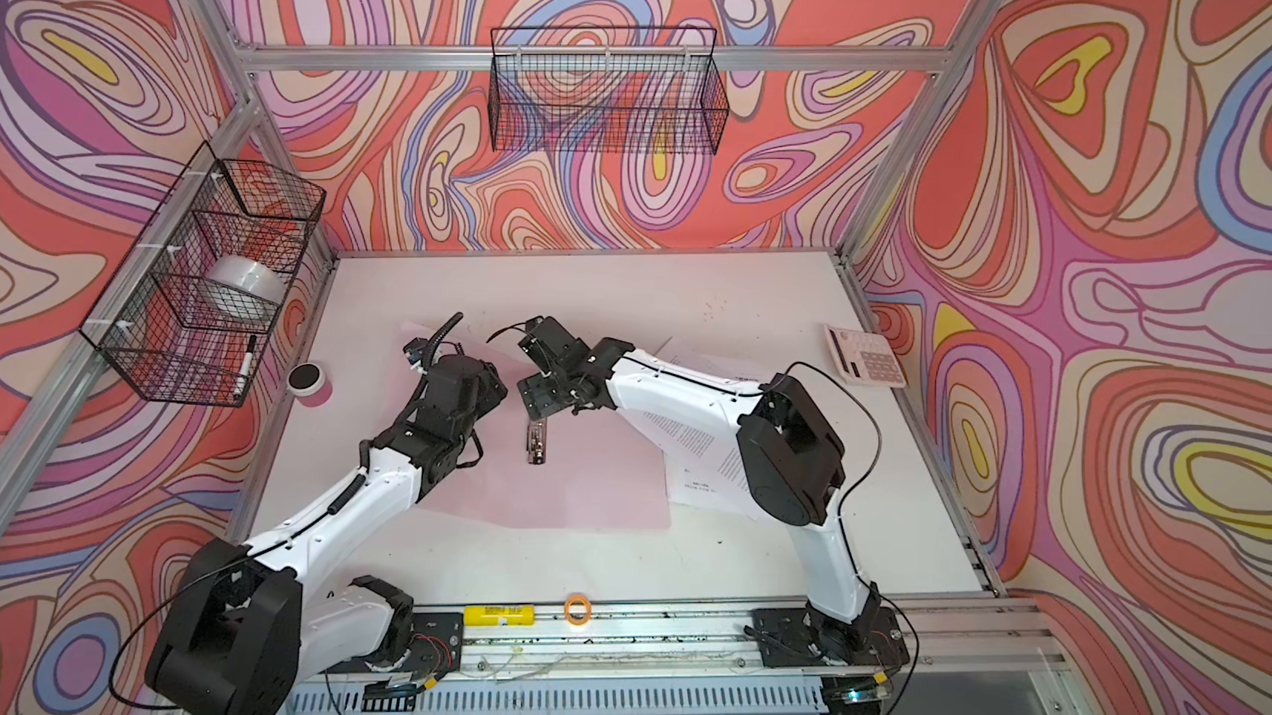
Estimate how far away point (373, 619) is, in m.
0.61
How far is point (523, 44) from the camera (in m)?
0.93
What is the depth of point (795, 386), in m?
0.55
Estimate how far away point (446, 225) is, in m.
1.22
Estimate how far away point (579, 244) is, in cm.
126.6
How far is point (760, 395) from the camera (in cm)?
54.6
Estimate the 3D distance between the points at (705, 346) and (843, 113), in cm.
51.6
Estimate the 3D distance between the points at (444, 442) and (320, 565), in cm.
19.2
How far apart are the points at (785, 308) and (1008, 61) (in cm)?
53.7
